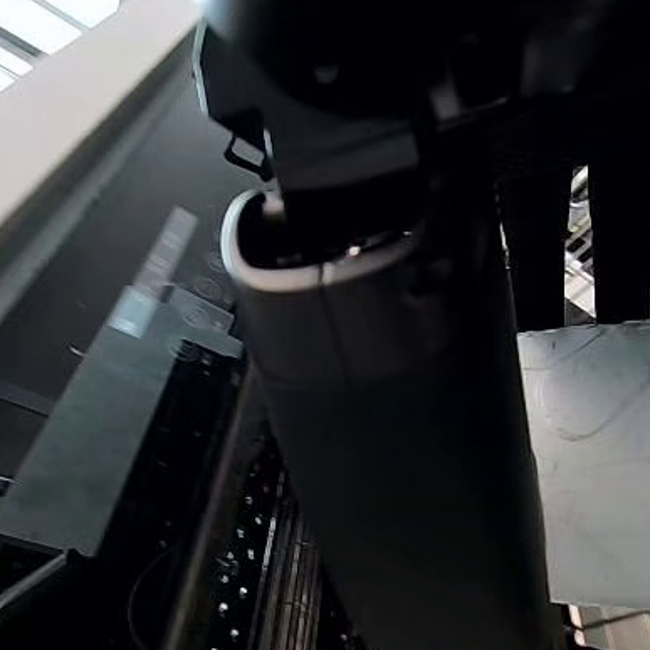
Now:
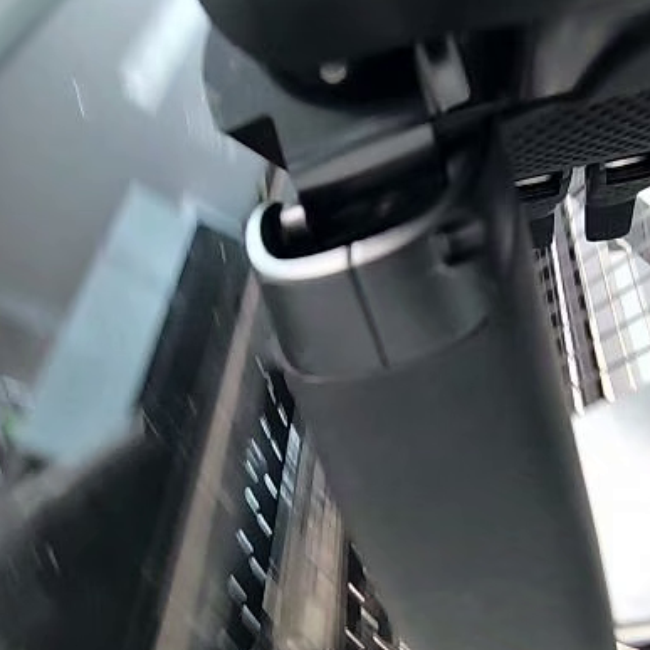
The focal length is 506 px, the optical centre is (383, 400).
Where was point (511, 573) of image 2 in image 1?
on the gripper
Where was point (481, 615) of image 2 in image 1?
on the gripper
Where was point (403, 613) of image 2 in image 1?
on the gripper
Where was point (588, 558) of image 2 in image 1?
on the gripper
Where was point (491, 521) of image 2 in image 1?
on the gripper
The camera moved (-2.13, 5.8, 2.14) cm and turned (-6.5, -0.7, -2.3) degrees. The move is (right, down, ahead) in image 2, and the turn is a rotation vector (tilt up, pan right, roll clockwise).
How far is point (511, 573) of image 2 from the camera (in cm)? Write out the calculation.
In image 1: it moves with the camera, so can't triangulate
Depth ~ 6.5 cm
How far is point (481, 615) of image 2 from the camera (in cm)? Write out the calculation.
In image 1: it moves with the camera, so can't triangulate
Depth ~ 7.0 cm
